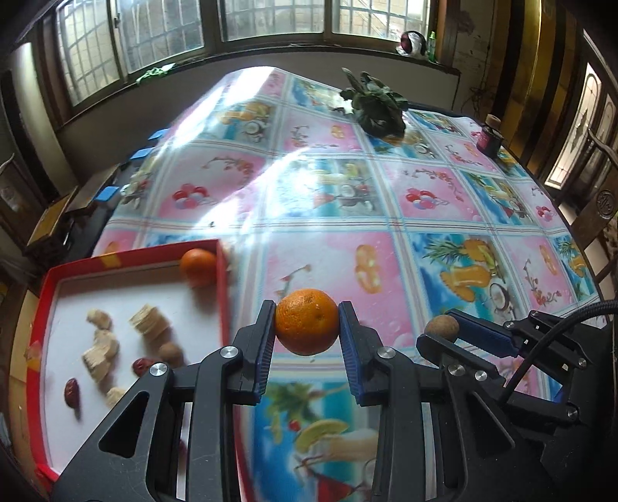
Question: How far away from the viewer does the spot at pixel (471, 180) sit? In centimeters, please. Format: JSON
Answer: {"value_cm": 31.4}

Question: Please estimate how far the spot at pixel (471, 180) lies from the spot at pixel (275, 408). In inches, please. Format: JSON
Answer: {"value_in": 16.3}

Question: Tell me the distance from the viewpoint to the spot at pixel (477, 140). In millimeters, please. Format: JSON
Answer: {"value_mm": 395}

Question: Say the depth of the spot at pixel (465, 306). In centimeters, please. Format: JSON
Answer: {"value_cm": 19.1}

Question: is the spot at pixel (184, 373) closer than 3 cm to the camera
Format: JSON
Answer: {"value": false}

